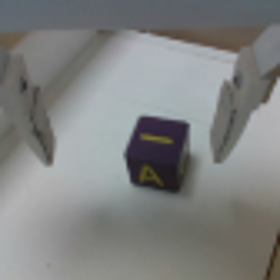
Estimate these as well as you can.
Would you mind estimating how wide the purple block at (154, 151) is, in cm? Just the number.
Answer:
3.5
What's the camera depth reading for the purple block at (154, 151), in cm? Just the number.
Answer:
21.8
